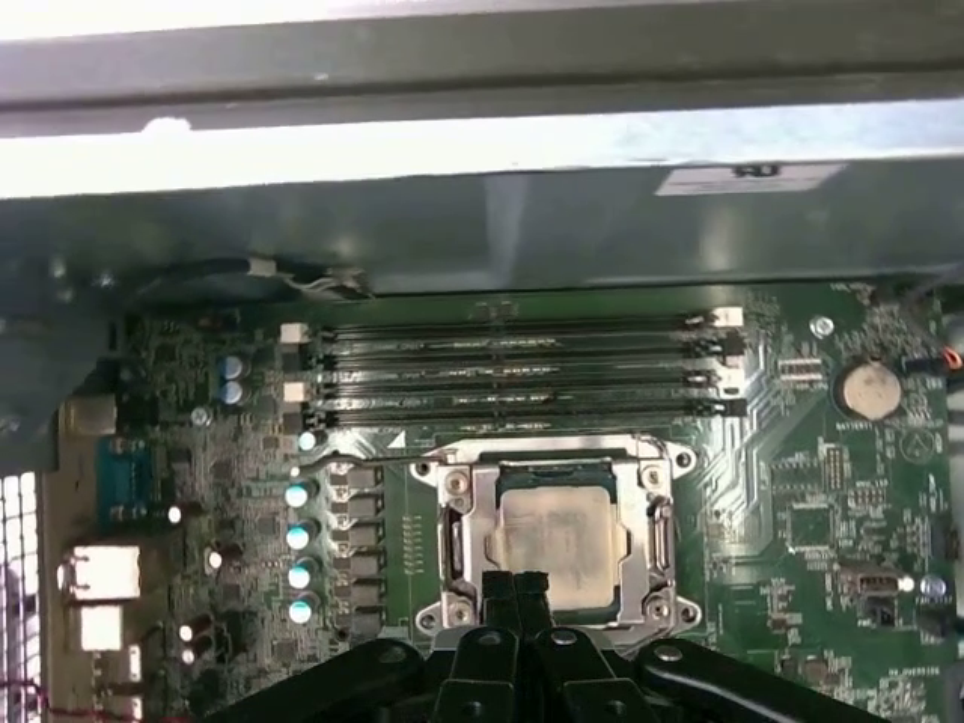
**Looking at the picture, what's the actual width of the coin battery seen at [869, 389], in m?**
0.022

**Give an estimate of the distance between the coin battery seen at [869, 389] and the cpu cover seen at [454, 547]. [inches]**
6.2

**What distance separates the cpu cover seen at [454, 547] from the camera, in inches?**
8.4

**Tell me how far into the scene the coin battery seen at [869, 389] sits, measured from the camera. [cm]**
20.8

